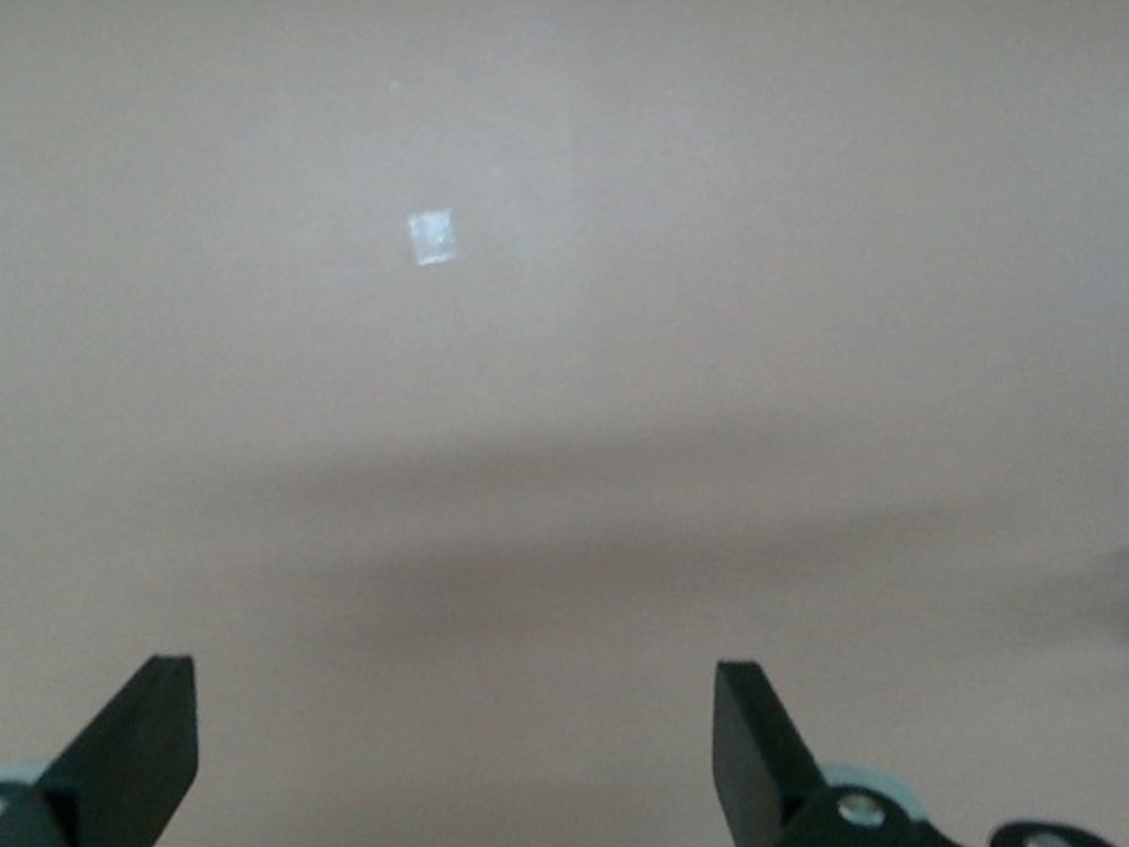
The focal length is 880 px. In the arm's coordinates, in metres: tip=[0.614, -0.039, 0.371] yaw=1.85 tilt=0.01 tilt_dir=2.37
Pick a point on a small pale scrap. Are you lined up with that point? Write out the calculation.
Small pale scrap: at (432, 235)
Spot straight below the gripper: (492, 396)
Error right in the image ≈ -0.034 m
Error up in the image ≈ 0.099 m
Image right, in the arm's axes = (cos(yaw), sin(yaw)) = (cos(1.85), sin(1.85)) = (-0.276, 0.961)
Image up, in the arm's axes = (-sin(yaw), cos(yaw)) = (-0.961, -0.276)
Move = error right · image right + error up · image up = -0.034 · (-0.276, 0.961) + 0.099 · (-0.961, -0.276) = (-0.086, -0.060) m
Target = tip + move = (0.614, -0.039) + (-0.086, -0.060) = (0.528, -0.099) m
Length of the move = √((-0.086)² + (-0.060)²) = 0.105 m
Lined up (within 0.02 m)? 0.105 ≥ 0.02, so no
